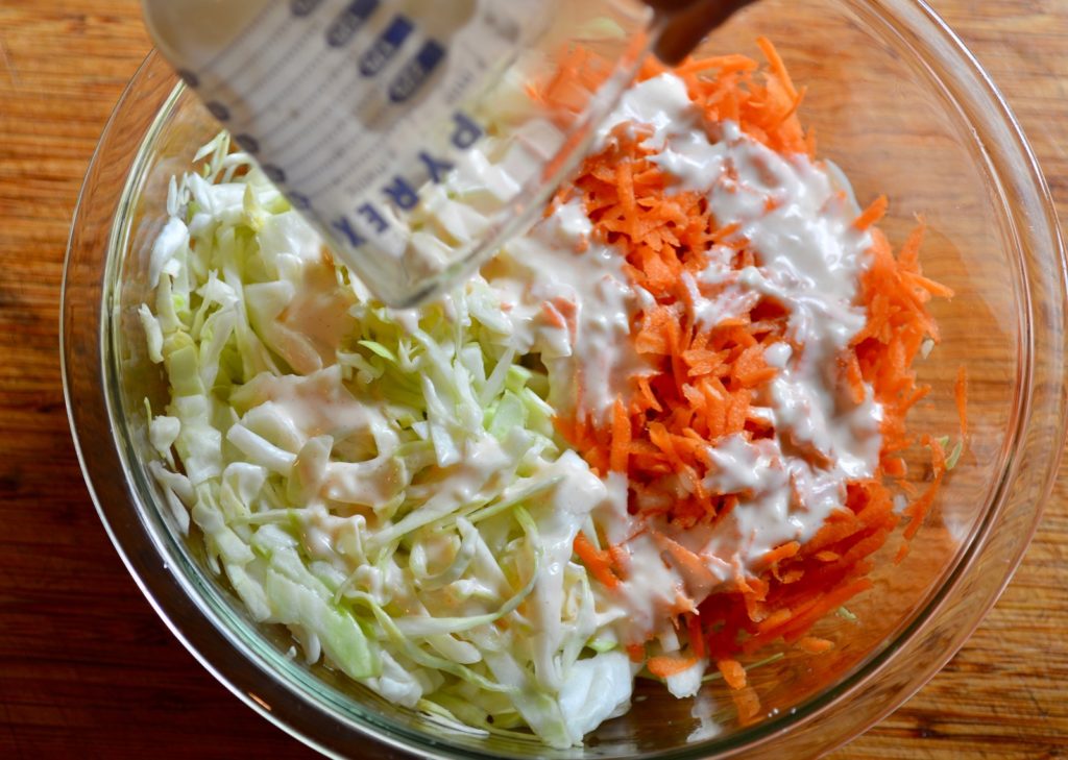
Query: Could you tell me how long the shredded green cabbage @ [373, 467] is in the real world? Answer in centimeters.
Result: 17.5 centimetres
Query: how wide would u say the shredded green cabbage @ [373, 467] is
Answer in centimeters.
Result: 9.6 centimetres
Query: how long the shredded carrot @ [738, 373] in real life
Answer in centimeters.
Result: 17.4 centimetres
